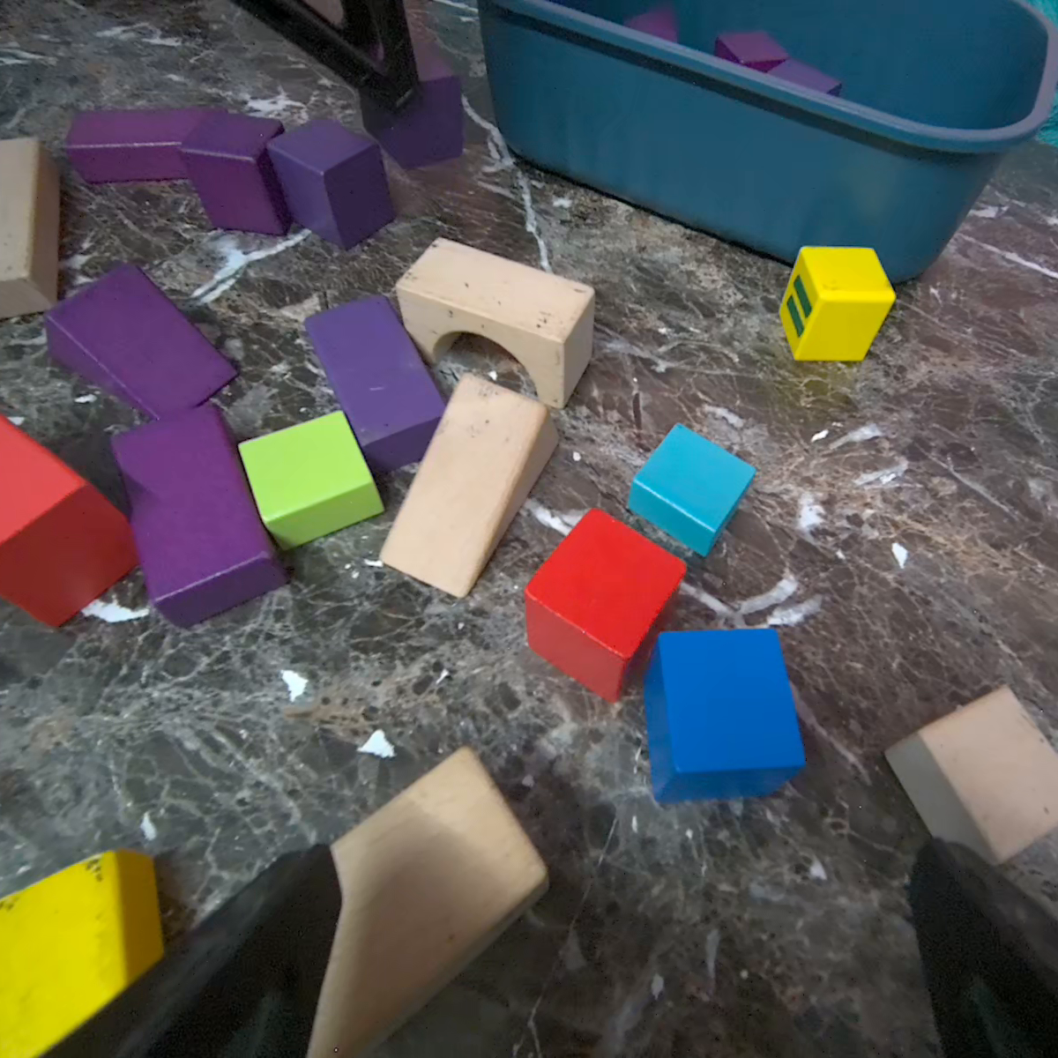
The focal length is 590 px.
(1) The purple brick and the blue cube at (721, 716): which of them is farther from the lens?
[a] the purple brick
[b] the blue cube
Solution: [a]
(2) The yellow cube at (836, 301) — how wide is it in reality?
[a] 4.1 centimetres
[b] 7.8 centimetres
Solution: [a]
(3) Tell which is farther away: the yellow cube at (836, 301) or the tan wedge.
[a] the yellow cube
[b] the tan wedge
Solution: [a]
